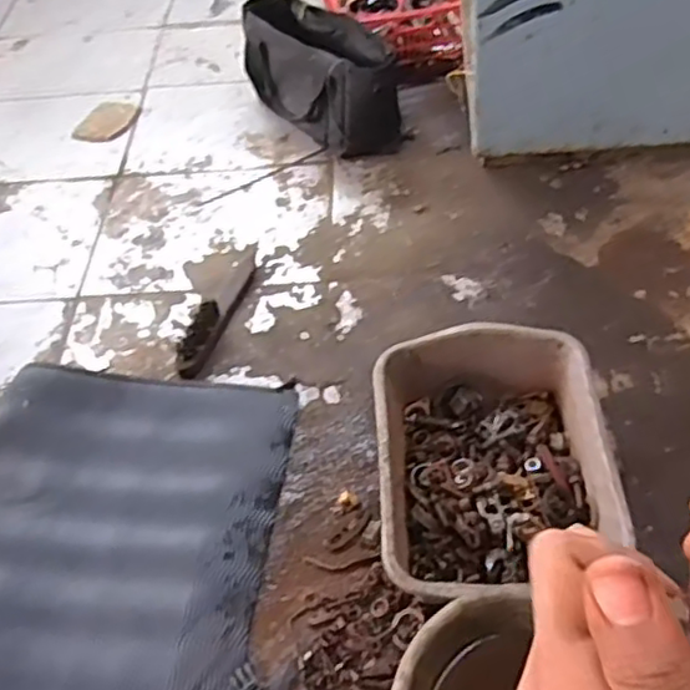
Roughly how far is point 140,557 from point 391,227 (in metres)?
0.641

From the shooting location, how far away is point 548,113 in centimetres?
99.8

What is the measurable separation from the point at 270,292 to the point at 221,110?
498 mm

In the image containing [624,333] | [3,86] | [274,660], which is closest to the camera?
[274,660]

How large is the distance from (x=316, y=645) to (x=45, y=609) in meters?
0.333

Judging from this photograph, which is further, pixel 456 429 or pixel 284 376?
pixel 284 376

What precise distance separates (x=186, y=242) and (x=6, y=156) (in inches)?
18.30

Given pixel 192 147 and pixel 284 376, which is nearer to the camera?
pixel 284 376

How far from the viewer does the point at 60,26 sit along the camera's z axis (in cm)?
174.0

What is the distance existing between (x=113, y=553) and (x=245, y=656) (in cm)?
23.2

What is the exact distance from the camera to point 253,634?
2.873 ft

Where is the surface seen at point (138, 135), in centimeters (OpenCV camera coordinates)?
(-39.0, -40.2, 148.4)

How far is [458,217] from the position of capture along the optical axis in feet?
4.104

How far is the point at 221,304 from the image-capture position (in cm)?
120.2

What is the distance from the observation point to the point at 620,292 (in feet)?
3.662

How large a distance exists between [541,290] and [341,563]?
20.17 inches

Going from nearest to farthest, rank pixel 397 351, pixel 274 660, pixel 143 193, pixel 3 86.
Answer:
pixel 274 660, pixel 397 351, pixel 143 193, pixel 3 86

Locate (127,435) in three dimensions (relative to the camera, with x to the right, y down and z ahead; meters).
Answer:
(-0.293, 0.123, 1.056)

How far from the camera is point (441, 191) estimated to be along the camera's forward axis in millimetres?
1297

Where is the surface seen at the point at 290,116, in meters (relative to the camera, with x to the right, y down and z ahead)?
(-0.099, -0.431, 1.437)

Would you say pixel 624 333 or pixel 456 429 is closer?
pixel 456 429

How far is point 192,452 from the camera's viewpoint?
1043mm

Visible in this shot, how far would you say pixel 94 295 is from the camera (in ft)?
4.067
